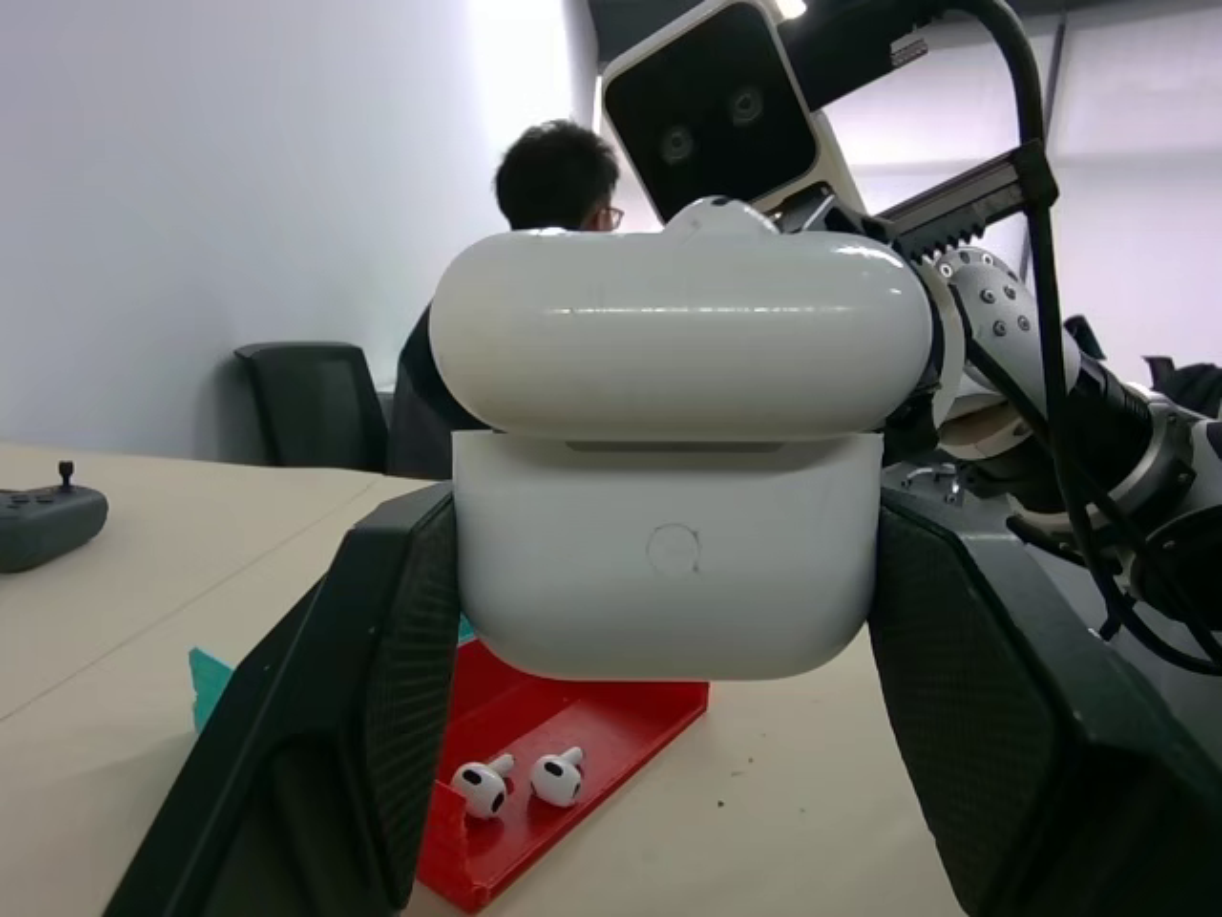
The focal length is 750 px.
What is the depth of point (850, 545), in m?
0.085
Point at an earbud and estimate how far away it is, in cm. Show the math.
Location: (482, 782)
Endpoints: (452, 776), (506, 789)
Apparent size = √((506 - 452)² + (789 - 776)²) = 56 px
Physical size ≈ 1.9 cm
Depth = focal length × physical size / apparent size = 750 × 1.9 / 56 = 25.4 cm
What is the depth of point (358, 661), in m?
0.063
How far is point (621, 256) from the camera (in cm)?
7.9
